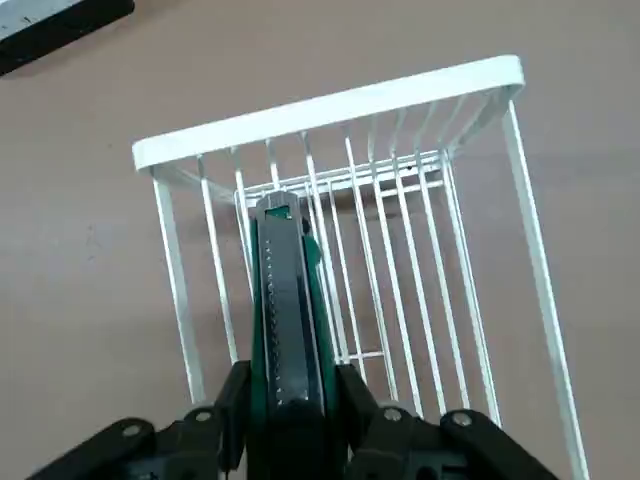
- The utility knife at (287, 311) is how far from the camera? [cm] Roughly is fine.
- 15 cm
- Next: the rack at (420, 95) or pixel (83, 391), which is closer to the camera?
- The rack at (420, 95)
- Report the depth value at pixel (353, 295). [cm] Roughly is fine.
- 34 cm
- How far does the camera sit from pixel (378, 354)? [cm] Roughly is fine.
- 33 cm
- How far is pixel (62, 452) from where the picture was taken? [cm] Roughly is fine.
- 36 cm
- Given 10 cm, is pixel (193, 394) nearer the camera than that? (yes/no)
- No
